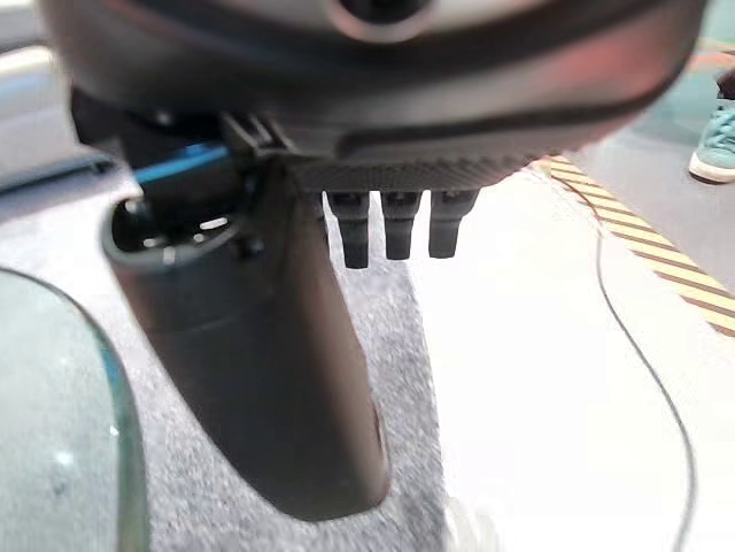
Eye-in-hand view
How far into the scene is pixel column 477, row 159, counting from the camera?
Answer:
Pixel column 477, row 159 sits about 6.4 cm away.
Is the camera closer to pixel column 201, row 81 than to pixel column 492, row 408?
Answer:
yes
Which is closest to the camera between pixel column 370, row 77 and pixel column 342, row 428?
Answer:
It looks like pixel column 370, row 77 is nearer.
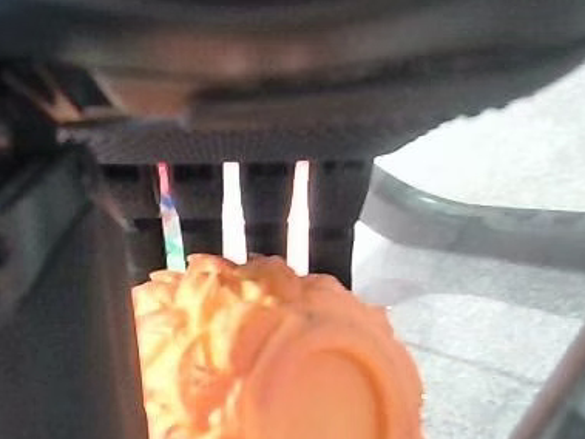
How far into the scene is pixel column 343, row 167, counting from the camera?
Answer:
Pixel column 343, row 167 sits about 10.3 cm away.
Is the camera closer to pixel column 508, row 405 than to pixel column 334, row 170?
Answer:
no
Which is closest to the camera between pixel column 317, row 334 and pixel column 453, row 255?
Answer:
It looks like pixel column 317, row 334 is nearer.
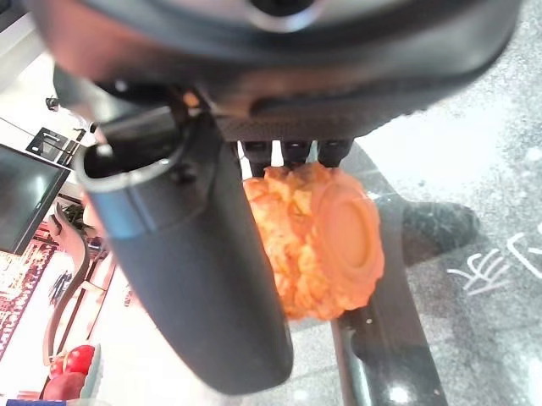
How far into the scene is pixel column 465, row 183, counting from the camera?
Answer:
Pixel column 465, row 183 sits about 13.6 cm away.
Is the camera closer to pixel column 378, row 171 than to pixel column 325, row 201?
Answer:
no
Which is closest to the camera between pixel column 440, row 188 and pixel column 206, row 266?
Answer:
It looks like pixel column 206, row 266 is nearer.
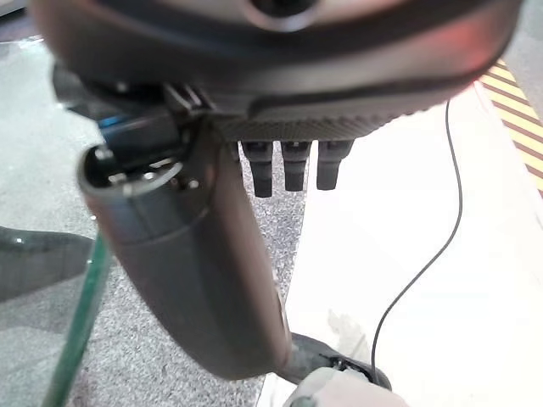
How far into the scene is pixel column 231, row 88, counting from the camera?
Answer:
Pixel column 231, row 88 sits about 4.6 cm away.
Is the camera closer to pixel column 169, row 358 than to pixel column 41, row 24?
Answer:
no
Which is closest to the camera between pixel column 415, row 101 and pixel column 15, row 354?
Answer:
It looks like pixel column 415, row 101 is nearer.
